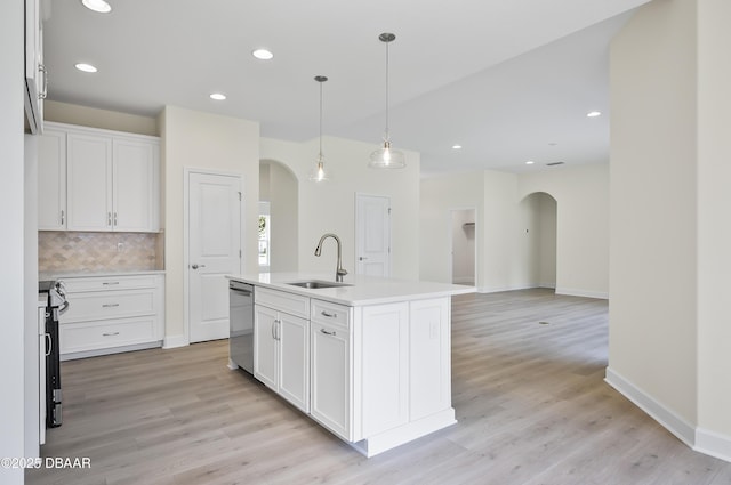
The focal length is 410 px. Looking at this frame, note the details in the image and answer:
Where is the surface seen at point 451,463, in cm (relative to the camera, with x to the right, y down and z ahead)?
(47, 120, 220)

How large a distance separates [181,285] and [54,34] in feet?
8.56

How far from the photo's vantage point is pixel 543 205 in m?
10.6

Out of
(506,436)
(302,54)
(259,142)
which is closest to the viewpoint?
(506,436)

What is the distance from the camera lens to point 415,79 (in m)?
3.73

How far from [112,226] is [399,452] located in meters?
3.88

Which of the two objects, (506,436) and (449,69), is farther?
(449,69)

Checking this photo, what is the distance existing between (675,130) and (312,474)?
3015 mm

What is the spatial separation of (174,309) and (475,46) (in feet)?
13.3

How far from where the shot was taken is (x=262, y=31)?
9.62ft

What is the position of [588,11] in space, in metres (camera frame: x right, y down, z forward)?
(1.43, -1.47, 2.60)

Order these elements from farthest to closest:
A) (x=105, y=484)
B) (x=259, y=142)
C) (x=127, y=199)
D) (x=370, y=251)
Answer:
(x=370, y=251) → (x=259, y=142) → (x=127, y=199) → (x=105, y=484)

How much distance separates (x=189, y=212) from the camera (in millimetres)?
4680

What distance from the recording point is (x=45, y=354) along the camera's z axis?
92.2 inches

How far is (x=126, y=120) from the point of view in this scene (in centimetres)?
483

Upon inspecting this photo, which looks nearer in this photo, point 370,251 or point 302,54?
point 302,54

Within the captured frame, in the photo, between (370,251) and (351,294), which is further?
(370,251)

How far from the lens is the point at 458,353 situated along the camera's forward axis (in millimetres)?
4344

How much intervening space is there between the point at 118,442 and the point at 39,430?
1.37 ft

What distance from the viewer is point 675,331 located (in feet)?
8.55

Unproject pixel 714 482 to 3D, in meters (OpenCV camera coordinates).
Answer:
(1.75, 1.20, 2.04)

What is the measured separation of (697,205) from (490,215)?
22.9 feet

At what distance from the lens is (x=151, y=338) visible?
4.49 m
